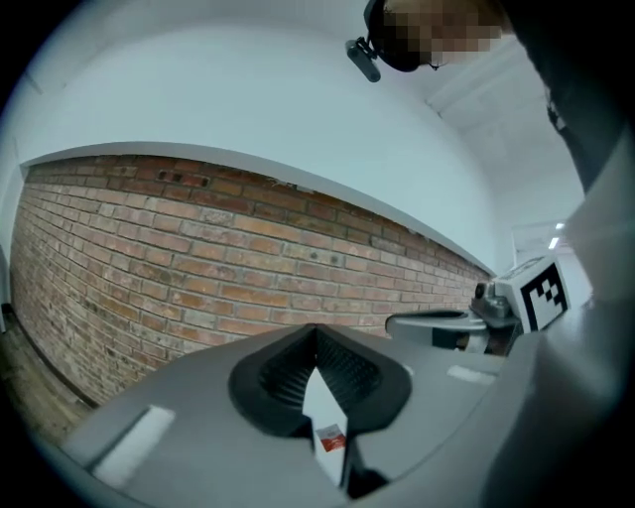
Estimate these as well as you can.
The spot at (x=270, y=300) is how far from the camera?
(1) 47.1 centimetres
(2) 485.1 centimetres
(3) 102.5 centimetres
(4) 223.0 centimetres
(1)
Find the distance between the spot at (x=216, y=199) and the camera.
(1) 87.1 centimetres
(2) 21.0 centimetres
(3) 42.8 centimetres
(3)
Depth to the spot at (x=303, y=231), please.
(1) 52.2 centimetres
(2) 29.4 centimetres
(1)
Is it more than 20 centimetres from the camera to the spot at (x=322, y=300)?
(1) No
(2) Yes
(2)
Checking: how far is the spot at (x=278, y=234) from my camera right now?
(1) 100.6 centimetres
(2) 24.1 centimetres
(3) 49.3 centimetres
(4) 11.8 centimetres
(3)
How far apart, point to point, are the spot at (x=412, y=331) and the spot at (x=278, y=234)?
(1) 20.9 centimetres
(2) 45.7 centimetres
(2)
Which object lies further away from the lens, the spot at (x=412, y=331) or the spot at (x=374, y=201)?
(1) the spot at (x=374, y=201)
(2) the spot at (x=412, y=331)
(1)
